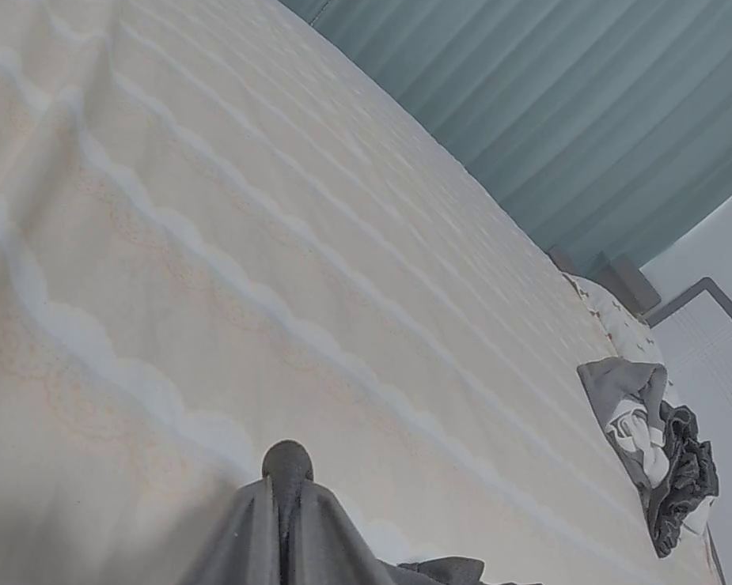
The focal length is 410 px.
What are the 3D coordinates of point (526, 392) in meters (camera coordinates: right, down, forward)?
(0.157, 0.096, 0.392)

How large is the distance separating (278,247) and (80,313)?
0.121m

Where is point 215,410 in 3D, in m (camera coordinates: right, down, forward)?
(-0.051, 0.042, 0.133)

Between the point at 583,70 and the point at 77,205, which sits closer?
the point at 77,205

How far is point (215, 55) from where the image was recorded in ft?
1.098

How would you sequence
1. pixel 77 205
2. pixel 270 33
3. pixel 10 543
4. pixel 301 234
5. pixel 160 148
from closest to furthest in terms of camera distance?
pixel 10 543, pixel 77 205, pixel 160 148, pixel 301 234, pixel 270 33

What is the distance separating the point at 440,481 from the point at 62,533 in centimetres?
17.8

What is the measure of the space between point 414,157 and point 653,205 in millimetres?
1463

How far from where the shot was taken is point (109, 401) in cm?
10.4

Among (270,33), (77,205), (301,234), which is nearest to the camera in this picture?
(77,205)

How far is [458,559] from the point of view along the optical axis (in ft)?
0.537

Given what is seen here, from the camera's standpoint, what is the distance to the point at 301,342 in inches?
7.44

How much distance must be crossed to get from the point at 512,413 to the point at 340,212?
0.706ft

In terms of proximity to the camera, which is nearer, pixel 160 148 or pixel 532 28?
pixel 160 148

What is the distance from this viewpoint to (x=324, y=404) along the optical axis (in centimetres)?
17.6

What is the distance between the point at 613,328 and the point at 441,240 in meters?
1.009

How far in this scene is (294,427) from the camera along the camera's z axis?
0.156m

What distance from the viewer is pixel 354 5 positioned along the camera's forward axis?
1.250 meters

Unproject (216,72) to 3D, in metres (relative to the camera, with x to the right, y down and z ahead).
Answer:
(-0.122, -0.191, 0.309)

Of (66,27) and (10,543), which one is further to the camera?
(66,27)

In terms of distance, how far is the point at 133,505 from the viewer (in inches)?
3.63

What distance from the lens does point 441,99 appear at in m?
1.432

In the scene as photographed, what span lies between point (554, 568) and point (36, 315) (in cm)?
32.7
